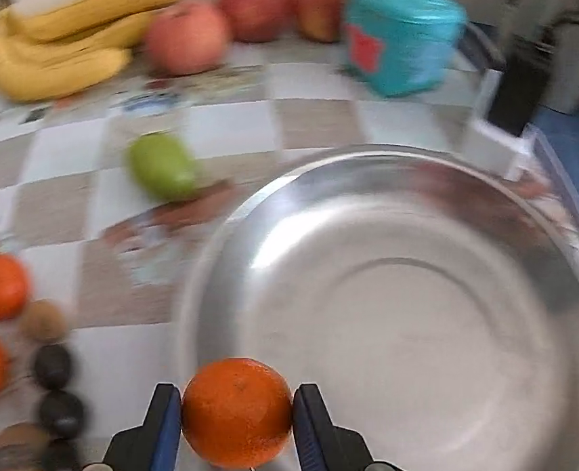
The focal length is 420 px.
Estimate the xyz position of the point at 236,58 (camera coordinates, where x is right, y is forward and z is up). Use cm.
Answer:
(-4.6, 37.2, 17.1)

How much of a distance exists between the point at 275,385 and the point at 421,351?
12.1 centimetres

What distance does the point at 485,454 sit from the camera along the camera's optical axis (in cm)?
17.7

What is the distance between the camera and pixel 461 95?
358 millimetres

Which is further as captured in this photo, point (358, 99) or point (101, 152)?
point (358, 99)

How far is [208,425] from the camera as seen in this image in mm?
109

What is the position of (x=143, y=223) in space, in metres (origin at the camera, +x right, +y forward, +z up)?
(-0.092, 0.253, 0.009)

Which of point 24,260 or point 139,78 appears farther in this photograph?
point 139,78

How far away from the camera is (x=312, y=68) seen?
0.36 metres

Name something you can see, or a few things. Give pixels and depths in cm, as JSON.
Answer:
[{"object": "orange", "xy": [238, 412], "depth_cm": 10.9}, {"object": "steel plate", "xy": [573, 353], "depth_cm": 19.4}, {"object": "green mango", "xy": [162, 167], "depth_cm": 24.3}]

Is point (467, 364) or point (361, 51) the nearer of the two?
point (467, 364)

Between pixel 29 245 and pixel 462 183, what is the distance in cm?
28.7

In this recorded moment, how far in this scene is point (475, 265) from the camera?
0.24 m

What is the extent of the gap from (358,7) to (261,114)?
0.402 ft

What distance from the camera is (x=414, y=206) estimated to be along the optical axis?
259 mm

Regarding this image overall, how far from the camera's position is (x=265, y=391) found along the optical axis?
0.378 ft

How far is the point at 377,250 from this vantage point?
0.25m

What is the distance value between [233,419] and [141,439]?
3.3 cm
